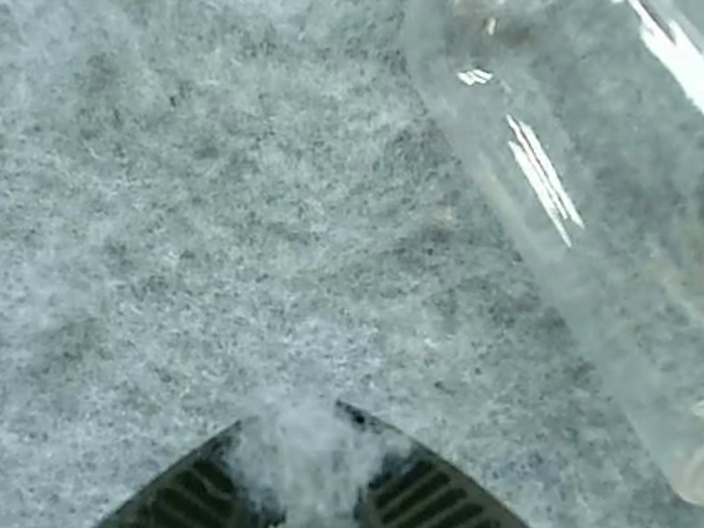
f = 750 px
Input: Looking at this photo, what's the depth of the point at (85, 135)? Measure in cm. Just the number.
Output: 14.2
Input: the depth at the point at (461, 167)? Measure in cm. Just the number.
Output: 14.2
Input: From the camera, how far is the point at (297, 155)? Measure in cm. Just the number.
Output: 14.2
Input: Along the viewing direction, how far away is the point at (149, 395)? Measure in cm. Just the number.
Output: 13.6
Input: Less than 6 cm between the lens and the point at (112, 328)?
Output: No.
